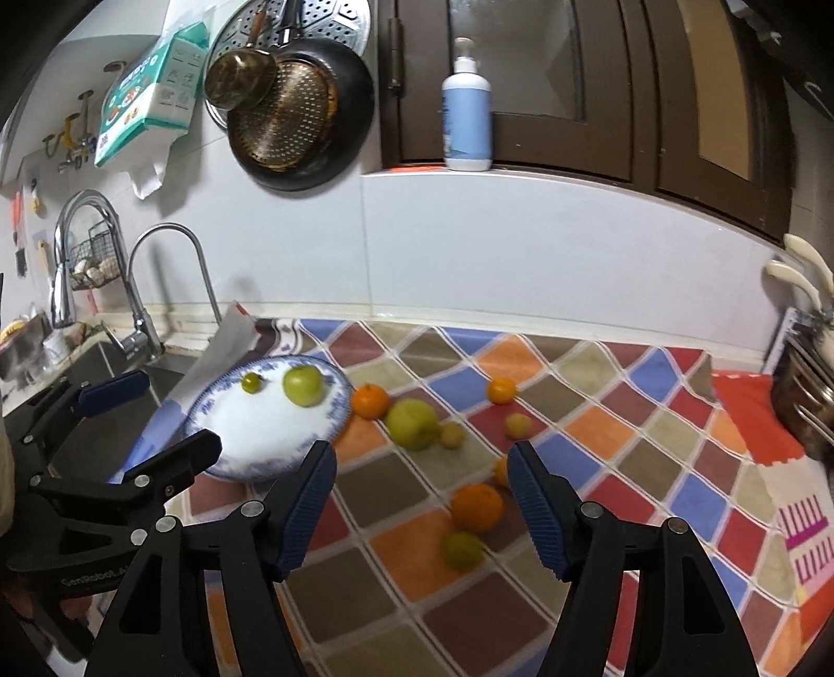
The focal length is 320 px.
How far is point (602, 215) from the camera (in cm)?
32.5
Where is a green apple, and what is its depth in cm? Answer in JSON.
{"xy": [303, 385], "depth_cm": 34.4}
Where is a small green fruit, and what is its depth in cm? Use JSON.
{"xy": [252, 382], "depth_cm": 37.8}
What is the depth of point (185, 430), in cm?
30.4
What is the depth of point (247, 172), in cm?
35.7
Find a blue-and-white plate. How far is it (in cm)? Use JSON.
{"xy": [339, 412], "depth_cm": 34.2}
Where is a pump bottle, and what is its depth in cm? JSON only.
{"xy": [466, 117], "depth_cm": 30.2}
